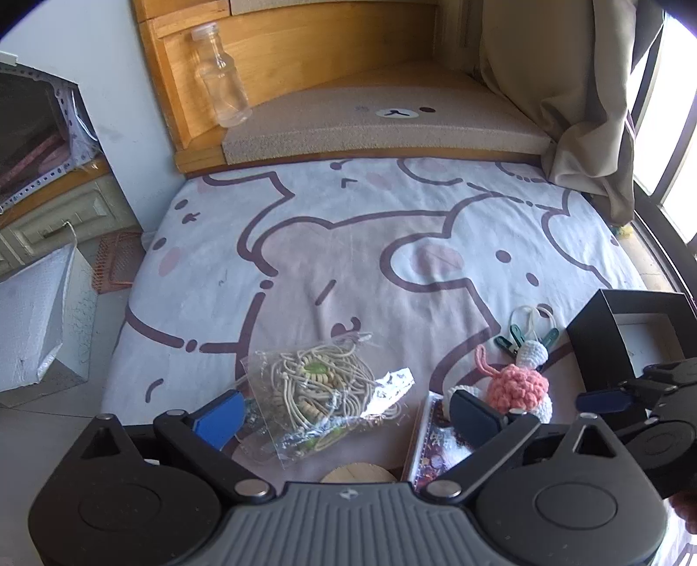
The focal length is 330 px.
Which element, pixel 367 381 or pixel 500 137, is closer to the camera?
pixel 367 381

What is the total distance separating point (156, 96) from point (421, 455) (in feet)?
1.796

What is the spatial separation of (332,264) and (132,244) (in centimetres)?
50.1

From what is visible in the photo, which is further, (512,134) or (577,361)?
(512,134)

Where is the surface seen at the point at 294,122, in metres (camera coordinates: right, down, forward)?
(-0.081, -0.298, 0.426)

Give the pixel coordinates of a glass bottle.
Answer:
(219, 82)

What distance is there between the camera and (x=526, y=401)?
19.2 cm

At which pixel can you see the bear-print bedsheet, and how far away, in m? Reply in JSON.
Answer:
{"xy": [348, 270], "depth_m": 0.335}

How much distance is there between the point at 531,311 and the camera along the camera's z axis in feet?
0.984

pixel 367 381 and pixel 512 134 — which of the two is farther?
pixel 512 134

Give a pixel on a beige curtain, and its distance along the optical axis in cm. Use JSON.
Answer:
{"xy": [566, 87], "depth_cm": 38.3}

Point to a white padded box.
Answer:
(31, 317)

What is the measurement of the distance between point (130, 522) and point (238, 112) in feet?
1.787

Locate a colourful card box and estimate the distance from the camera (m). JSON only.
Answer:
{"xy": [435, 443], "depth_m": 0.214}

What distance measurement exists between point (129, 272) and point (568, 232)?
0.786 m

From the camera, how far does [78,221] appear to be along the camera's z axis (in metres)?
0.511

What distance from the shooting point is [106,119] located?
12.97 inches

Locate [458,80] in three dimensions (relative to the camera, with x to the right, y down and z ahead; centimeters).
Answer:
(26.0, -55.9, 58.1)

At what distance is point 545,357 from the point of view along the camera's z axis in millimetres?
224

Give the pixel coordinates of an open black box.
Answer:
(631,330)

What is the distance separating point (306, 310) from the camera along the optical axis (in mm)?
309

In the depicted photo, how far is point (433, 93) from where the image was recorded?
0.509 metres

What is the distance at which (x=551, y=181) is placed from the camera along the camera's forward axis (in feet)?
1.480
